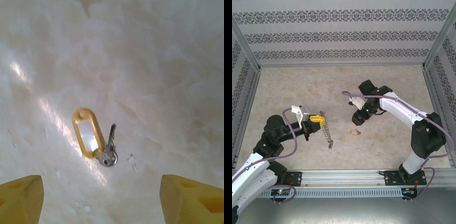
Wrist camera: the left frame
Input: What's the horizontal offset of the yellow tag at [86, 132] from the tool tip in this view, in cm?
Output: Probably 1.4 cm left.
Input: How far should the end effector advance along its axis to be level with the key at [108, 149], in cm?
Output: It's 9.0 cm.
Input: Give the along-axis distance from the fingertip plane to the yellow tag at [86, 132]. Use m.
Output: About 0.099 m, forward only.
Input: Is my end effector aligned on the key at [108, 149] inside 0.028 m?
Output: no
